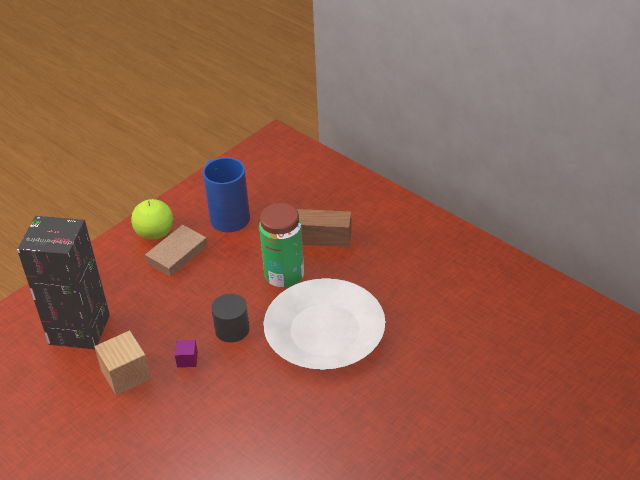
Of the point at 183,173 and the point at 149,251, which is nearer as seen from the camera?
the point at 149,251

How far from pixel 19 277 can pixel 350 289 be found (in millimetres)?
1585

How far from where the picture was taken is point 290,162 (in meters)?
1.819

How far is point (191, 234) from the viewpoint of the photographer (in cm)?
165.9

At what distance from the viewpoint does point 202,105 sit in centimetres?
344.0

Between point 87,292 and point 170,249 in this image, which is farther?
point 170,249

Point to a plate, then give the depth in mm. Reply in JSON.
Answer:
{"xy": [324, 323], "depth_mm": 1529}

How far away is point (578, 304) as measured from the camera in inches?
60.81

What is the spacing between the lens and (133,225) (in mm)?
1657

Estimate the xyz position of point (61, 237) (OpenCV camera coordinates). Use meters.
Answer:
(-0.357, -0.003, 1.400)

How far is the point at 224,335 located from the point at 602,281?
665mm

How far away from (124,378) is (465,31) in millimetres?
765

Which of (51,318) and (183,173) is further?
(183,173)

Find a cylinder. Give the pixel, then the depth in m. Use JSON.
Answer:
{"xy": [230, 317], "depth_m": 1.481}

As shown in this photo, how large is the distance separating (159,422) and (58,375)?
0.181m

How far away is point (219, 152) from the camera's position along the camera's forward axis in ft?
10.662

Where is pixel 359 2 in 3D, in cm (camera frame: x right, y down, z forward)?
(6.9, -41.5, 177.4)

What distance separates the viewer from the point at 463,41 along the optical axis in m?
1.652

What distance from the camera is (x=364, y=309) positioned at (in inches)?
60.52
